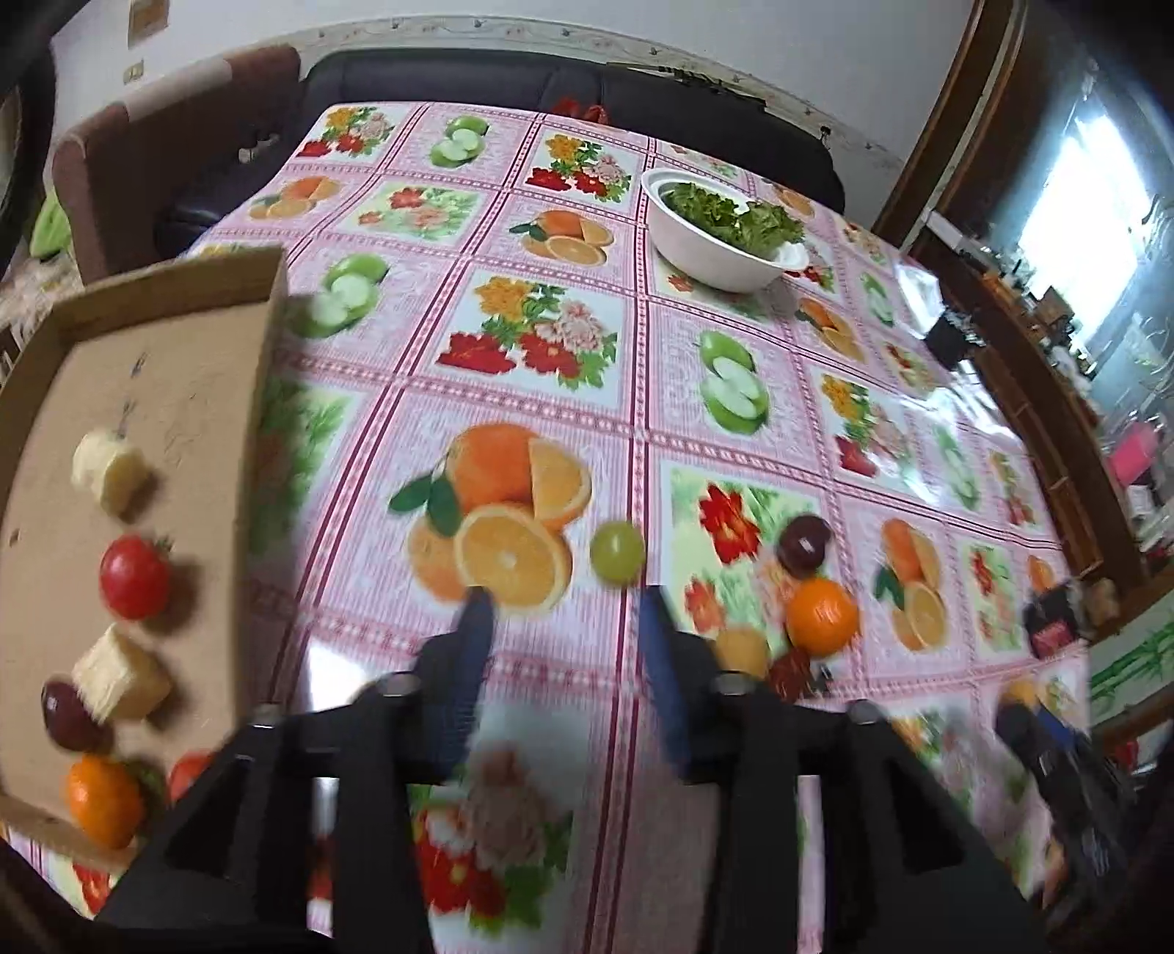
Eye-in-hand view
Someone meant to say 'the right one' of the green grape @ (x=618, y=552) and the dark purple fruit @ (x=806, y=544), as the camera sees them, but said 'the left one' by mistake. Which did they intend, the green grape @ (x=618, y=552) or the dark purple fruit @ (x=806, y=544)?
the dark purple fruit
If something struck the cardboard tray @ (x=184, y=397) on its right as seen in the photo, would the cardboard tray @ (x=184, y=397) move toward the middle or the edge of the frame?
the edge
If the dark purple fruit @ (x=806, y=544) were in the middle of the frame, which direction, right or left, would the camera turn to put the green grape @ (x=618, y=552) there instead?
left
